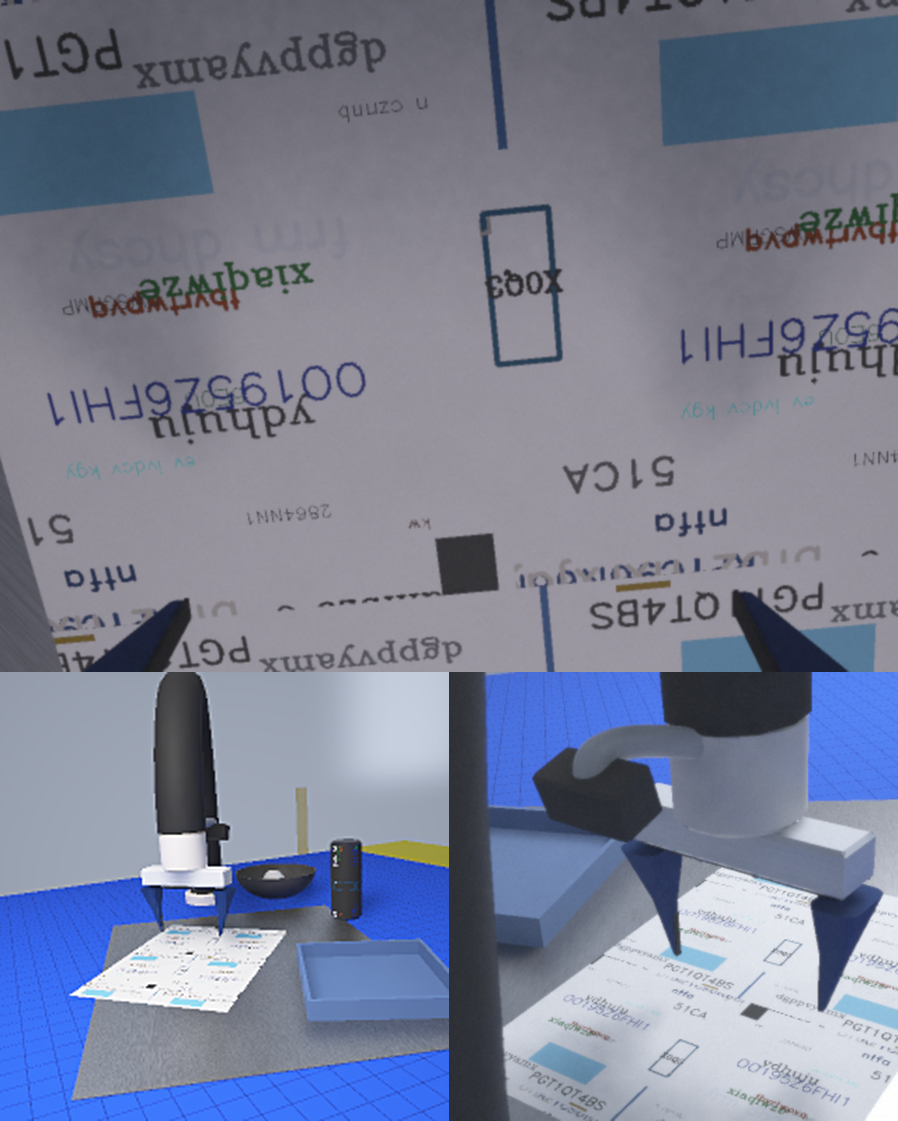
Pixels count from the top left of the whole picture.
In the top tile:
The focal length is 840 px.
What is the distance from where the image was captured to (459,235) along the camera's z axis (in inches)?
6.13

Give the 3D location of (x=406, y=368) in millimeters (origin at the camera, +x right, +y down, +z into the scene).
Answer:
(-8, 6, 164)

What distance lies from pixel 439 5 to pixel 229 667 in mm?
143

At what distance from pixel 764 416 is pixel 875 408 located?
22 mm

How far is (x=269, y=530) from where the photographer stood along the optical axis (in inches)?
6.88

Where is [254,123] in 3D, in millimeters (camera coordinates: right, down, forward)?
(-35, -38, 151)

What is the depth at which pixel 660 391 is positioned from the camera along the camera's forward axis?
16.4 cm

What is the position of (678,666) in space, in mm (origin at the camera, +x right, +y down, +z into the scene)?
(50, 72, 182)

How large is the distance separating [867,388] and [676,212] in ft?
0.174

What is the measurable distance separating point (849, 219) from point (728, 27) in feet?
0.138

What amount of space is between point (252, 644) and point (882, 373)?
14.2 cm

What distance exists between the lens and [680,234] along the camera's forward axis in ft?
0.507

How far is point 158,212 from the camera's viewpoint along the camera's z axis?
15.6 centimetres

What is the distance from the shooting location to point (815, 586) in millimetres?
176

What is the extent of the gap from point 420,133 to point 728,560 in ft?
0.354

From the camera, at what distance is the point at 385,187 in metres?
0.153

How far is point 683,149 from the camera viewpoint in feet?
0.492

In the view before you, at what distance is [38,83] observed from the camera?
150 millimetres
